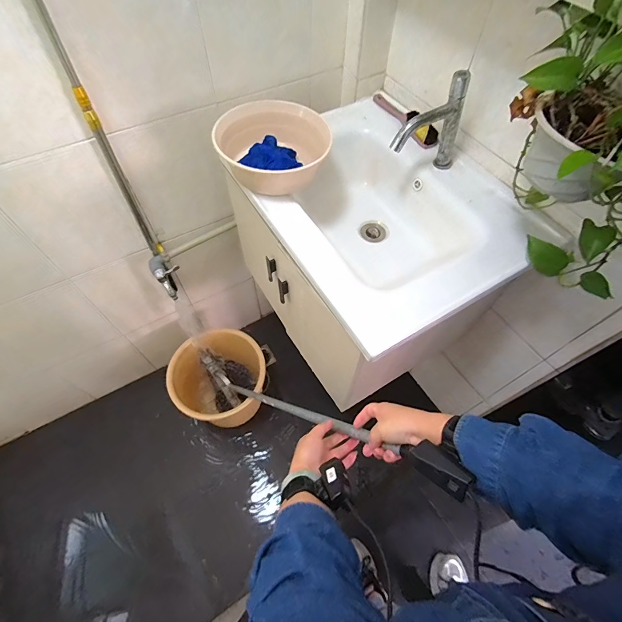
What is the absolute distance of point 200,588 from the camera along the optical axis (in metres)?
1.096

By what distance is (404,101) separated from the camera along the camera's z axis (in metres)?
0.882

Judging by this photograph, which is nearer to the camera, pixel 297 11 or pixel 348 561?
pixel 348 561

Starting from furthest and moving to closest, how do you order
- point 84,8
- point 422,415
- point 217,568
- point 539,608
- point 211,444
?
point 211,444 > point 217,568 > point 84,8 > point 422,415 > point 539,608

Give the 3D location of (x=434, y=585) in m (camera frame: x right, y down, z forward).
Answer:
(0.373, 0.827, 1.050)

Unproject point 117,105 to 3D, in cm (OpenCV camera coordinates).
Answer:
(-37.3, -39.7, 67.2)

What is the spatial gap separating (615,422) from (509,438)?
1282 mm

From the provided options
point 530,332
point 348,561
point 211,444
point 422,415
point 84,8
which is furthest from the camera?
point 211,444

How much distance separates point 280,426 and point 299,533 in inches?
40.21

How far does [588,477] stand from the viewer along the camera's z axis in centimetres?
30.7

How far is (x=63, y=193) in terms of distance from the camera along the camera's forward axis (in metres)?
0.752

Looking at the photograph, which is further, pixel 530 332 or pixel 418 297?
pixel 530 332

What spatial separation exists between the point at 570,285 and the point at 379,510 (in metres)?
1.007

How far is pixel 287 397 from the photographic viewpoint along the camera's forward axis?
5.175 ft

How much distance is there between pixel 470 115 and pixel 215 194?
667 mm

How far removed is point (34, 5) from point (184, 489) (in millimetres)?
1305

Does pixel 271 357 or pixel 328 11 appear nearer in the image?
pixel 328 11

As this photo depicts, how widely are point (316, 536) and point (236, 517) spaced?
1.000m

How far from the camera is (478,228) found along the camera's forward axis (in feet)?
2.293

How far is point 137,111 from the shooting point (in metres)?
0.701

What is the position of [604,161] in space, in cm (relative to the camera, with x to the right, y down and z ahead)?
(35.9, -18.3, 42.6)

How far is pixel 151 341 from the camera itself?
131.8 centimetres

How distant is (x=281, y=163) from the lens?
0.677m
